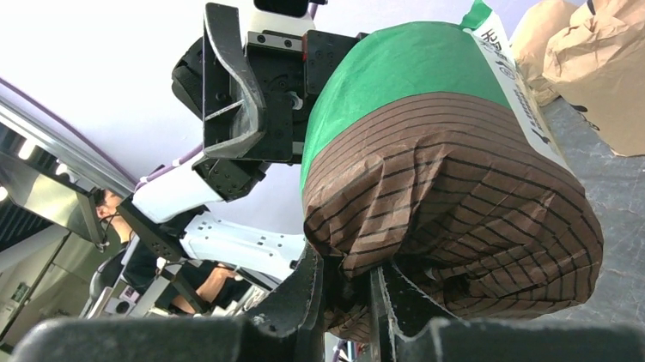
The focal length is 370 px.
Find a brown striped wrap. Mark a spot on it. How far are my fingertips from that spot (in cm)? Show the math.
Where the fingertips would meet: pixel (350, 249), depth ≈ 14.9 cm
Brown striped wrap: pixel (435, 193), depth ≈ 10.7 cm
Ahead = object depth - fingertip depth = 10.7 - 14.9 = -4.2 cm
Right of the fingertips ≈ 2.4 cm
Down from the fingertips ≈ -2.1 cm
Straight-line distance = sqrt(ahead^2 + right^2 + down^2) = sqrt((-4.2)^2 + 2.4^2 + (-2.1)^2) = 5.3 cm
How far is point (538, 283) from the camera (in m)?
0.12
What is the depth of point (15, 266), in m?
3.51
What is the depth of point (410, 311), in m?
0.08
